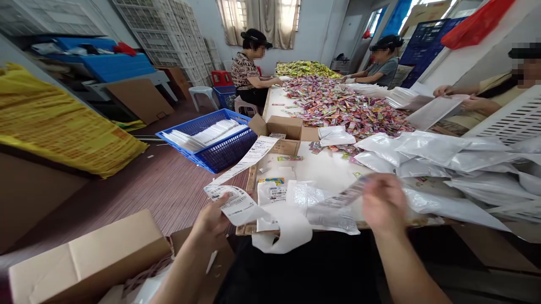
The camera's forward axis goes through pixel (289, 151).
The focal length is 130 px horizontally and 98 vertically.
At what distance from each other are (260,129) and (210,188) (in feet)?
1.11

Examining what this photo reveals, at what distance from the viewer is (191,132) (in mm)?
1214

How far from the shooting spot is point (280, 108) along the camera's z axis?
3.471 feet

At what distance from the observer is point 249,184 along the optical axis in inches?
18.50

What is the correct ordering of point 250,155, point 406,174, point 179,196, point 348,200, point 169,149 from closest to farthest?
point 348,200 < point 250,155 < point 406,174 < point 179,196 < point 169,149

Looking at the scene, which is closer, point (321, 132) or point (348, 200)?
point (348, 200)

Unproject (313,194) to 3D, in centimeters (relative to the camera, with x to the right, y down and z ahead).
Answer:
(7.3, 17.3, 40.5)

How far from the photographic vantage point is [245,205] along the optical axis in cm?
33.5

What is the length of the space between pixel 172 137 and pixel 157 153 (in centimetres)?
103.9

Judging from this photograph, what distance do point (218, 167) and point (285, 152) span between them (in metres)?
0.94

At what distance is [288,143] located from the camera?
1.804 feet

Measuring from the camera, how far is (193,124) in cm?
121.9

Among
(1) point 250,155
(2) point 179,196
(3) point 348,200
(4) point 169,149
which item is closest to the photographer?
(3) point 348,200

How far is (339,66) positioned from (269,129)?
4509mm

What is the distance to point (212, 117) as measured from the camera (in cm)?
135.4

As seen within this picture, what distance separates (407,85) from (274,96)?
3.32 metres

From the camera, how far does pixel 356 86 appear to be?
1318mm

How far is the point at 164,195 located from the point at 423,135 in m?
1.80

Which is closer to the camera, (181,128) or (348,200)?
(348,200)

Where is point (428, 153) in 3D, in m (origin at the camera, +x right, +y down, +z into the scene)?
(0.528, 0.014, 0.507)

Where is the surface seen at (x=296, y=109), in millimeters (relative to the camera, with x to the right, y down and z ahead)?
(57, -420, 1046)

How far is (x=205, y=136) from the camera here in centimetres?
123.3

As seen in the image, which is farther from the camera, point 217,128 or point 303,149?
point 217,128
